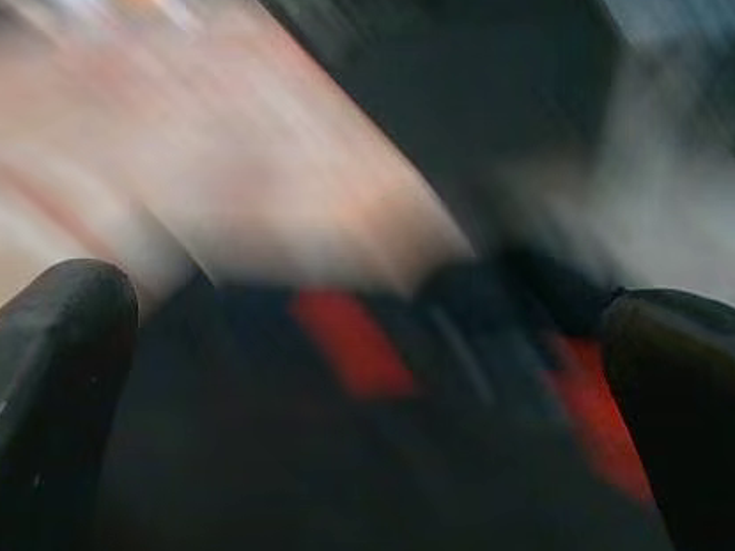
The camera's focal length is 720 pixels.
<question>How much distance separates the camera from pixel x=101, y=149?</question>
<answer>56.7 centimeters</answer>
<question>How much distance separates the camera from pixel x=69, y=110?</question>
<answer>64.3 centimeters</answer>
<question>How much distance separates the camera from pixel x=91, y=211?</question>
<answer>48.0 centimeters</answer>
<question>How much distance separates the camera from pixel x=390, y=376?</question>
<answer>24.4 centimeters</answer>
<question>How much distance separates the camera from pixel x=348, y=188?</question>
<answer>50.1 centimeters</answer>
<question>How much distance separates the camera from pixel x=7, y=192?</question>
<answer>50.9 centimeters</answer>
